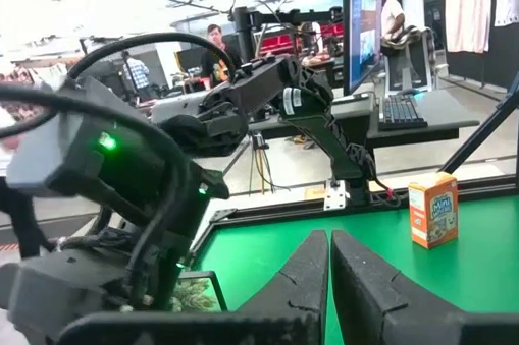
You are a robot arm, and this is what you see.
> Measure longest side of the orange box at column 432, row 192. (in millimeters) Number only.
130
